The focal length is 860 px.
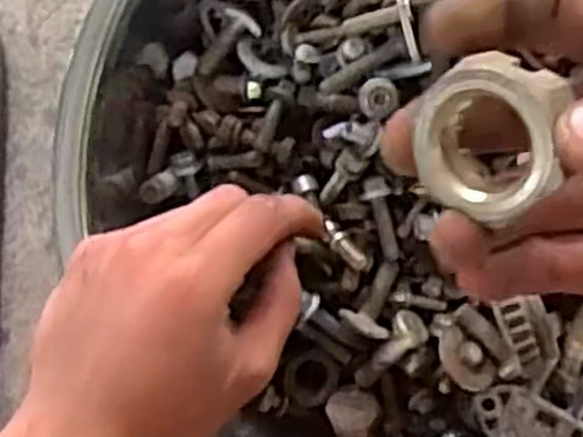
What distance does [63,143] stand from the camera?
0.361 metres

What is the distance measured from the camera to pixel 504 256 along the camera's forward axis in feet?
0.765

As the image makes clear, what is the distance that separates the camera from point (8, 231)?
19.23 inches

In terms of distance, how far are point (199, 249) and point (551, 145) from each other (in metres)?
0.152

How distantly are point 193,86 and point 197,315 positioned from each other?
0.471ft

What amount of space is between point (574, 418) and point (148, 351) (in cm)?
18.7

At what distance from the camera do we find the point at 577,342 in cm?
38.0

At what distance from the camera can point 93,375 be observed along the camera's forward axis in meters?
0.307

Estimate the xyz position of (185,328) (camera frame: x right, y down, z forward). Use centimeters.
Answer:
(-3.6, 3.7, 30.1)

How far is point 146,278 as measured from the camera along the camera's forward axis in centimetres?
30.6

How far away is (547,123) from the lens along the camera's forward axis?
18.8 cm

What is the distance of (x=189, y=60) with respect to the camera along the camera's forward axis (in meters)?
0.413

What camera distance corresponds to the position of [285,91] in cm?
39.3

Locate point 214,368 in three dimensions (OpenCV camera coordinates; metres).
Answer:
(-0.027, 0.053, 0.313)

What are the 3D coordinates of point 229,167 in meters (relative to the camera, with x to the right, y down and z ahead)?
(-0.029, -0.024, 0.403)
